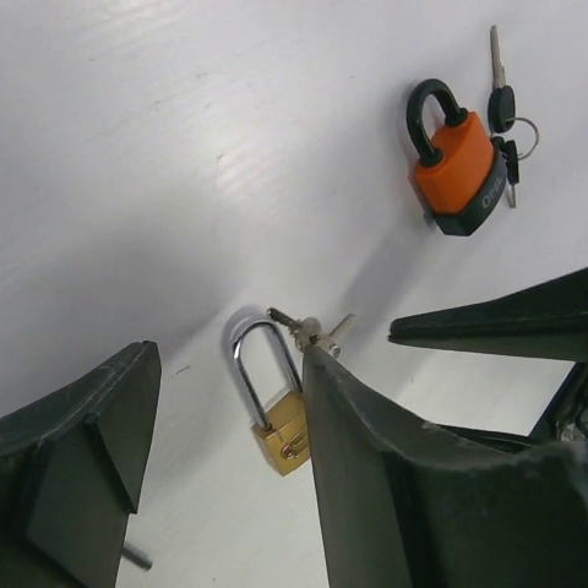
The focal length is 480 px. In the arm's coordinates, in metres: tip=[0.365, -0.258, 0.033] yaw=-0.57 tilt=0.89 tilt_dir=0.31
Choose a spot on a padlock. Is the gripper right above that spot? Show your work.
Padlock: at (461, 168)
Going straight down, the gripper lands at: (186, 329)
Offset right in the image ≈ 0.136 m
Offset up in the image ≈ 0.056 m
Image right, in the arm's axes = (cos(yaw), sin(yaw)) = (cos(-0.57), sin(-0.57)) = (0.842, -0.540)
Image up, in the arm's axes = (-sin(yaw), cos(yaw)) = (0.540, 0.842)
Move = offset right × image right + offset up × image up = 0.136 × (0.842, -0.540) + 0.056 × (0.540, 0.842) = (0.145, -0.026) m
Target = tip + move = (0.365, -0.258) + (0.145, -0.026) = (0.510, -0.284) m
Distance to move = √(0.145² + (-0.026)²) = 0.147 m
Lined up (within 0.02 m)? 0.147 ≥ 0.02, so no
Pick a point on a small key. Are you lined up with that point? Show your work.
Small key: at (501, 110)
Going straight down, the gripper lands at: (186, 329)
Offset right in the image ≈ 0.196 m
Offset up in the image ≈ 0.087 m
Image right, in the arm's axes = (cos(yaw), sin(yaw)) = (cos(-0.57), sin(-0.57)) = (0.842, -0.540)
Image up, in the arm's axes = (-sin(yaw), cos(yaw)) = (0.540, 0.842)
Move = offset right × image right + offset up × image up = 0.196 × (0.842, -0.540) + 0.087 × (0.540, 0.842) = (0.212, -0.033) m
Target = tip + move = (0.365, -0.258) + (0.212, -0.033) = (0.577, -0.291) m
Distance to move = √(0.212² + (-0.033)²) = 0.215 m
Lined up (within 0.02 m)? 0.215 ≥ 0.02, so no
